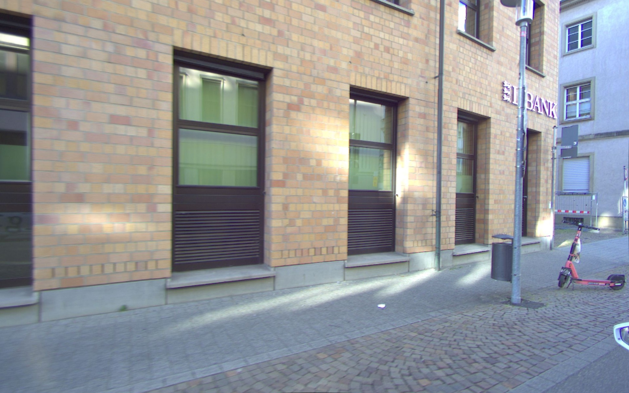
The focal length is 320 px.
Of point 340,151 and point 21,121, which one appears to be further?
point 340,151

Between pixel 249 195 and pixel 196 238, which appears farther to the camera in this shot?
pixel 249 195

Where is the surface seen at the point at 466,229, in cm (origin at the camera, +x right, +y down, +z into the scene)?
(395, 76, 849)

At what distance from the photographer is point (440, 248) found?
286 inches

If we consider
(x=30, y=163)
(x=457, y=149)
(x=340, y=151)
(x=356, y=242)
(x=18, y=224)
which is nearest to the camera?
(x=30, y=163)

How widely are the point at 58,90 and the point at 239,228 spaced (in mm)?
2926

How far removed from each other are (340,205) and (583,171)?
20.4 metres

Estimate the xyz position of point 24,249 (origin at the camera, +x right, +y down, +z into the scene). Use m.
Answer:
(-3.79, 0.63, 4.19)

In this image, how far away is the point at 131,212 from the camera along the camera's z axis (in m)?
4.28

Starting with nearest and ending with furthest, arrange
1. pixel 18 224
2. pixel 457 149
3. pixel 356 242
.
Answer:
1. pixel 18 224
2. pixel 356 242
3. pixel 457 149

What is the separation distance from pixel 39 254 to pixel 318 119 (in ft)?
14.0

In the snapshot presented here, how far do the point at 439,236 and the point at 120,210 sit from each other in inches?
243

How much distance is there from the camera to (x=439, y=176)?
7185 mm

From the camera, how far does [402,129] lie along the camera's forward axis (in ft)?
22.1

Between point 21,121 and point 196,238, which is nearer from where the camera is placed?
point 21,121

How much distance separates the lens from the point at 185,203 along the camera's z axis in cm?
497

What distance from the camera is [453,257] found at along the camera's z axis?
24.6 feet

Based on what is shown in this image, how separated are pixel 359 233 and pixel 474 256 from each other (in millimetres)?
3389

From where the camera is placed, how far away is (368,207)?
6.67 metres

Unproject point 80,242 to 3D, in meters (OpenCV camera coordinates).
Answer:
(-2.94, 0.53, 4.02)

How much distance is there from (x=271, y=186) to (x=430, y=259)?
3985 millimetres

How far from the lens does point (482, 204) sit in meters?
8.38

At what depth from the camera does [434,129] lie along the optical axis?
6.88 meters
